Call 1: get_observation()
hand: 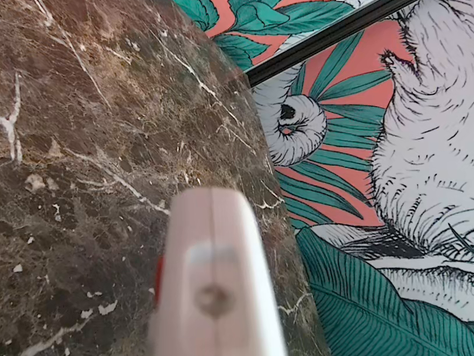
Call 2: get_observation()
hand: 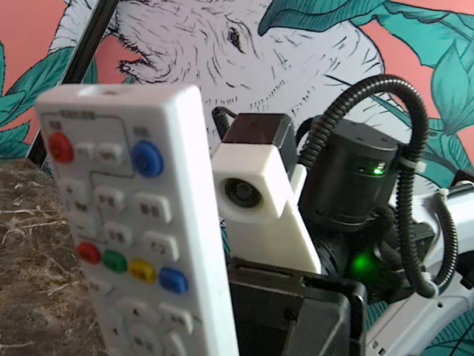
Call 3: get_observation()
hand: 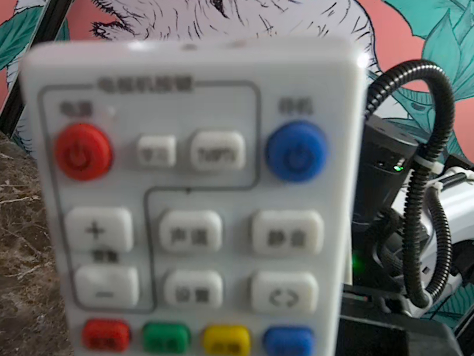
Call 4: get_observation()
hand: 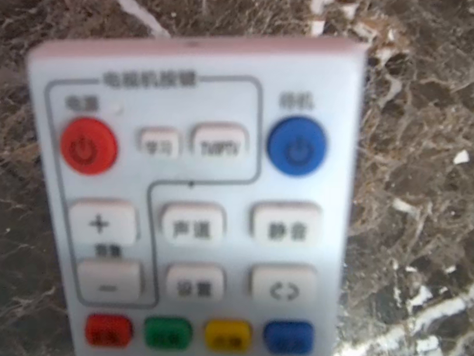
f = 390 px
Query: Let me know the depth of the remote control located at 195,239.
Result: That's 2.5 inches.
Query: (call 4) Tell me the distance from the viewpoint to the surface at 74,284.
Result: 2.6 inches from the camera.
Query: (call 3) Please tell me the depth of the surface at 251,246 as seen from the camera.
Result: 2.4 inches or so.
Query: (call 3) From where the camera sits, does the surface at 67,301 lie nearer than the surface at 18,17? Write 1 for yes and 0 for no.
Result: 1
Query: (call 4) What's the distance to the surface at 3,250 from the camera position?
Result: The surface at 3,250 sits about 5.0 inches away.
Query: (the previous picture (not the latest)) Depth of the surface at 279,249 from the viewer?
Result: The camera is 2.4 inches from the surface at 279,249.
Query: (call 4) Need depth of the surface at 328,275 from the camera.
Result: 2.6 inches or so.
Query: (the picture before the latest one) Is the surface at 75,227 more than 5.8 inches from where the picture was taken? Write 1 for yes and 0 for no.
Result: 0
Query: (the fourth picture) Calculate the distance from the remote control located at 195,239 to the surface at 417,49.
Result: Close to 5.1 inches.
